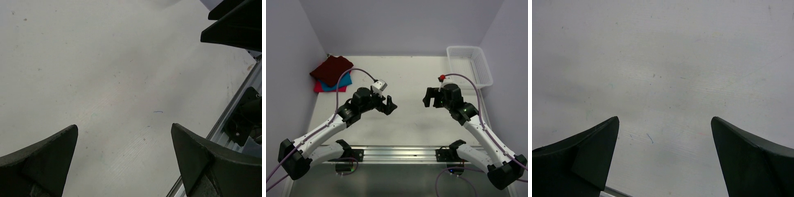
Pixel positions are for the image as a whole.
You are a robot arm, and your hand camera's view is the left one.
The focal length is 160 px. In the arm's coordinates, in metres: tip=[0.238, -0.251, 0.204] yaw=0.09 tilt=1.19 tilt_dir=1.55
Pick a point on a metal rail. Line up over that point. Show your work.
Metal rail: at (229, 107)
Going straight down, the gripper lands at: (102, 141)
Error right in the image ~ 0.357 m
Error up in the image ~ 0.102 m
Image right, in the arm's axes = (cos(yaw), sin(yaw)) = (cos(0.09), sin(0.09)) = (0.996, 0.090)
Image up, in the arm's axes = (-sin(yaw), cos(yaw)) = (-0.090, 0.996)
Move = error right * image right + error up * image up = 0.357 * (0.996, 0.090) + 0.102 * (-0.090, 0.996) = (0.346, 0.134) m
New position = tip + move = (0.238, -0.251) + (0.346, 0.134) = (0.584, -0.117) m
Length of the move = sqrt(0.346**2 + 0.134**2) = 0.371 m
Already lined up (within 0.02 m)? 0.371 >= 0.02, so no
